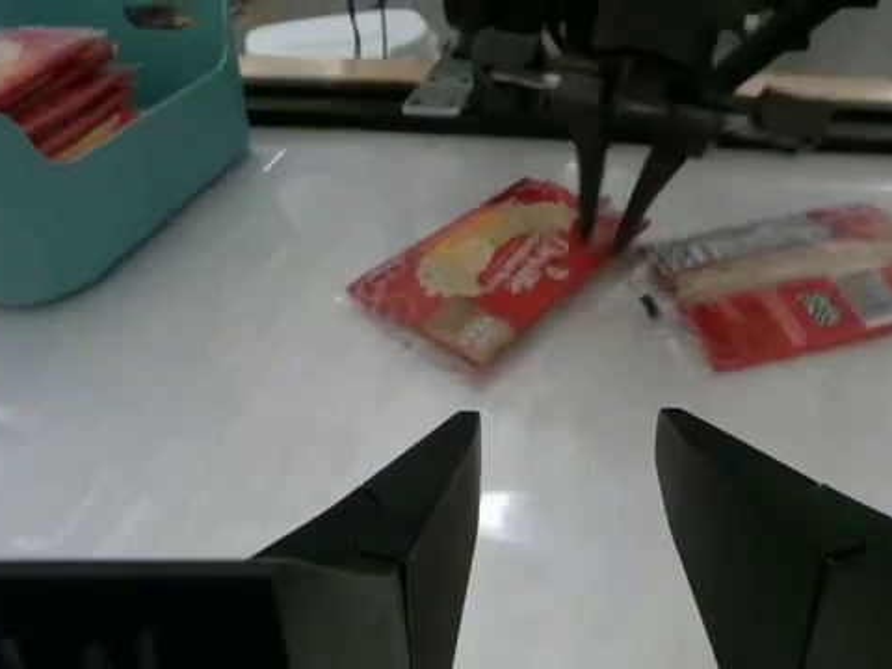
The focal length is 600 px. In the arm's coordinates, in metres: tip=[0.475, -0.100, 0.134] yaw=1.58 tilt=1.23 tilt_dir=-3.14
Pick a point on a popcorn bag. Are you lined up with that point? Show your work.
Popcorn bag: at (491, 270)
Spot straight below the gripper: below the picture
Gap right in the picture ≈ -0.023 m
Gap up in the picture ≈ 0.218 m
Picture right, in the arm's axes = (cos(yaw), sin(yaw)) = (cos(1.58), sin(1.58)) = (-0.009, 1.000)
Picture up, in the arm's axes = (-sin(yaw), cos(yaw)) = (-1.000, -0.009)
Move = gap right * picture right + gap up * picture up = -0.023 * (-0.009, 1.000) + 0.218 * (-1.000, -0.009) = (-0.218, -0.025) m
Goal = tip + move = (0.475, -0.100) + (-0.218, -0.025) = (0.257, -0.125) m
Distance to move = sqrt((-0.218)^2 + (-0.025)^2) = 0.219 m
Lined up (within 0.02 m)? 0.219 >= 0.02, so no
